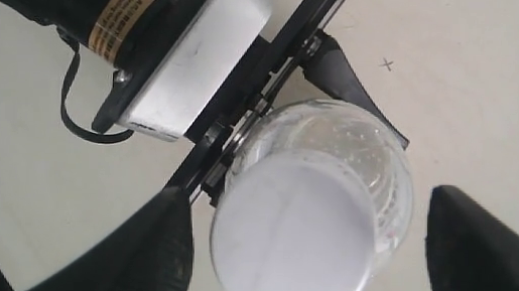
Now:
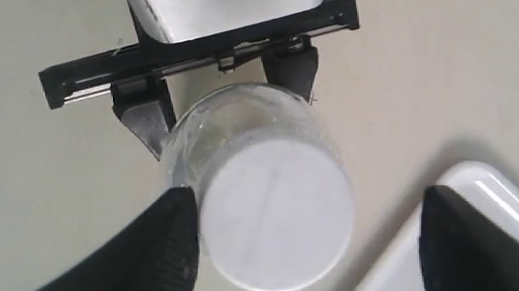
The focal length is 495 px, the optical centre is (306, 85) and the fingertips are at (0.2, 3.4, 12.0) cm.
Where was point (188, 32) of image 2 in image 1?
[186, 119]
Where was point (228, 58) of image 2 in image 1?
[259, 103]
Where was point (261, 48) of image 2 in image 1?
[287, 70]
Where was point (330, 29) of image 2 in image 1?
[335, 7]
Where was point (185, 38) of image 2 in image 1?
[188, 125]
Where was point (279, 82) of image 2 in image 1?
[321, 86]
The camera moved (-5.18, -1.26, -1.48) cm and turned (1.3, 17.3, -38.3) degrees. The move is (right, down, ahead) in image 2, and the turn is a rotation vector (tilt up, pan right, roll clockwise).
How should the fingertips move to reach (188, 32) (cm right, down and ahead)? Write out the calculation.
In image 1: (186, 119)
Lens distortion: small
Corrected for the turn = (186, 119) rotated by (-1.3, -17.3, 38.3) degrees = (23, -11)
Shift in x = 23 − 188 = -165 px
Pixels from centre = 23 − 306 = -283 px
Depth = (focal length × move right − pixels from centre × move ahead) ÷ shift = (495 × (-5.18) − (-283) × (-1.48)) ÷ (-165) = (-2564.1 − 418.84) ÷ (-165) = -2982.94 ÷ (-165) = 18.1 cm
Right of the camera = (x − centre x) × depth ÷ focal length = (188 − 306) × 18.1 ÷ 495 = -4.3 cm
Down from the camera = (y − centre y) × depth ÷ focal length = (32 − 85) × 18.1 ÷ 495 = -1.9 cm
From the fingertips = (right, down, depth) − fingertips = (-4.3, -1.9, 18.1) − (0.2, 3.4, 12.0) = (-4.5, -5.3, 6.1) cm
If I closed now, would that point be between the fingertips? no
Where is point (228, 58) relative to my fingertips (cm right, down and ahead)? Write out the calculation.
In image 1: (259, 103)
Lens distortion: small
Corrected for the turn = (259, 103) rotated by (-1.3, -17.3, 38.3) degrees = (105, 29)
Shift in x = 105 − 228 = -123 px
Pixels from centre = 105 − 306 = -201 px
Depth = (focal length × move right − pixels from centre × move ahead) ÷ shift = (495 × (-5.18) − (-201) × (-1.48)) ÷ (-123) = (-2564.1 − 297.48) ÷ (-123) = -2861.58 ÷ (-123) = 23.3 cm
Right of the camera = (x − centre x) × depth ÷ focal length = (228 − 306) × 23.3 ÷ 495 = -3.7 cm
Down from the camera = (y − centre y) × depth ÷ focal length = (58 − 85) × 23.3 ÷ 495 = -1.3 cm
From the fingertips = (right, down, depth) − fingertips = (-3.7, -1.3, 23.3) − (0.2, 3.4, 12.0) = (-3.9, -4.7, 11.3) cm
If I closed now, would that point be between the fingertips? no
